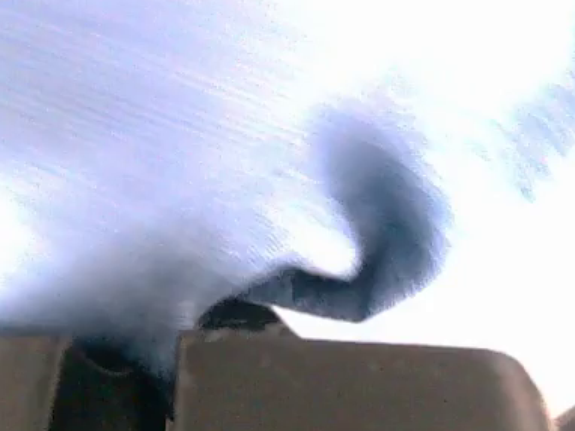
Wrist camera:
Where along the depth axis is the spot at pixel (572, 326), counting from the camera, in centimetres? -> 38.5 centimetres
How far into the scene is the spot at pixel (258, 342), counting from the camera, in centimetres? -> 3.5 centimetres
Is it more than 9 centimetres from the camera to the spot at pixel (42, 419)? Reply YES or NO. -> NO
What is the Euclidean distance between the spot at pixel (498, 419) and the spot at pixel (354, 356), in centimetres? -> 0.8 centimetres
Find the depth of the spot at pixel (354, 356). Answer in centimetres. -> 3.5 centimetres
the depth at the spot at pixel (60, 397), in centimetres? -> 3.9 centimetres
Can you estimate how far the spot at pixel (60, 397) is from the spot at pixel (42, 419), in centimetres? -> 0.3 centimetres
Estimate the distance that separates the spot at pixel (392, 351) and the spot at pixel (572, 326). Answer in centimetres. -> 39.1 centimetres
